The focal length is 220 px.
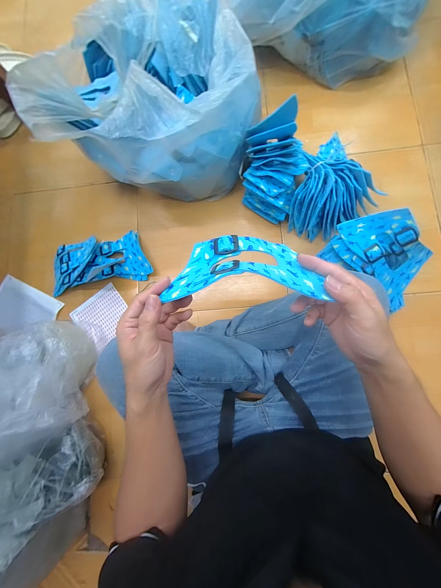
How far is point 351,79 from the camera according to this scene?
2.151 ft

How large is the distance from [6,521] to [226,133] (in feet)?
2.856

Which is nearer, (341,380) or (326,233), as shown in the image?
(341,380)

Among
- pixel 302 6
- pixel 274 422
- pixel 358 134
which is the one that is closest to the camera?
pixel 274 422

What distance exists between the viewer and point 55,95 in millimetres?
448

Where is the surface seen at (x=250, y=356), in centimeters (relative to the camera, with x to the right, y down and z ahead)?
(6.5, 13.3, 47.6)

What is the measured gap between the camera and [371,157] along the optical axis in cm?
64.5

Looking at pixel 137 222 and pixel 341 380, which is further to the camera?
pixel 137 222

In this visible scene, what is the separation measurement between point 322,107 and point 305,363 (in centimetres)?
70.5

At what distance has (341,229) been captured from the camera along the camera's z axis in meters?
0.433

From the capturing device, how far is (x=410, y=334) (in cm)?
55.0

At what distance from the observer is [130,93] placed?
0.375 metres

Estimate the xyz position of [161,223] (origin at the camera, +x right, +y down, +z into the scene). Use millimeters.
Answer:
(-172, -207, 649)

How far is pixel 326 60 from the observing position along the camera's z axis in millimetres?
598

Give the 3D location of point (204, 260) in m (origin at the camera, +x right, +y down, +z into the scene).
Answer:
(-0.021, -0.045, 0.295)

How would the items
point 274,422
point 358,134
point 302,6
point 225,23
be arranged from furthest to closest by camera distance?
1. point 358,134
2. point 302,6
3. point 225,23
4. point 274,422

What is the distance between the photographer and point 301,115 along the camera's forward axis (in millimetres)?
632

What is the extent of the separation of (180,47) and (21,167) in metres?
0.631

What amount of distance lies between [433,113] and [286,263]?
759mm

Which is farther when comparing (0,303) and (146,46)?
(0,303)

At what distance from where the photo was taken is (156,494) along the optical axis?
0.266m

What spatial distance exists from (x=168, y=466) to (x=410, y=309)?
0.629 metres

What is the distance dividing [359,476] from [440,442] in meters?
0.104
